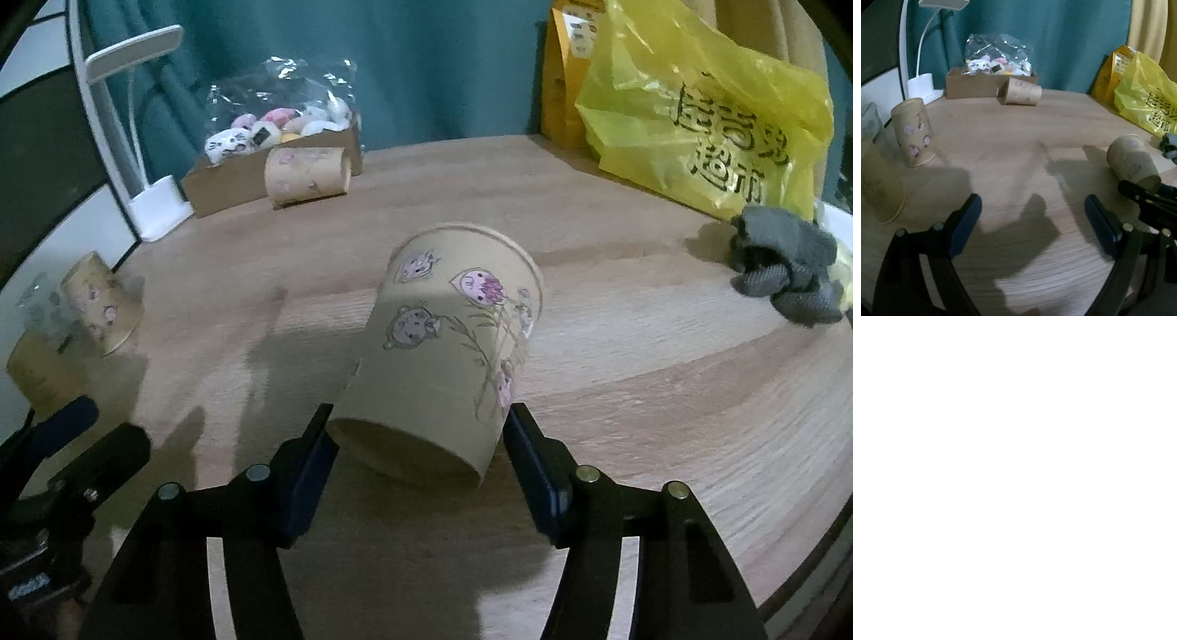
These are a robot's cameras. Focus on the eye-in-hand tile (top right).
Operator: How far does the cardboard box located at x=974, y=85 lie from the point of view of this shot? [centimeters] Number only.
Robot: 34.9
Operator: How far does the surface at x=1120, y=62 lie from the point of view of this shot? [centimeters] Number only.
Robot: 37.2
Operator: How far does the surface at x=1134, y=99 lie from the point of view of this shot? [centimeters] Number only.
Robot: 35.2
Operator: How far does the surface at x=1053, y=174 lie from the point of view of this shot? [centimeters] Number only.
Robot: 20.1
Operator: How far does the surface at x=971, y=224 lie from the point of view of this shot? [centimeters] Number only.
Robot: 9.2
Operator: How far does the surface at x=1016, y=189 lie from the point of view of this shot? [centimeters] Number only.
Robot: 17.8
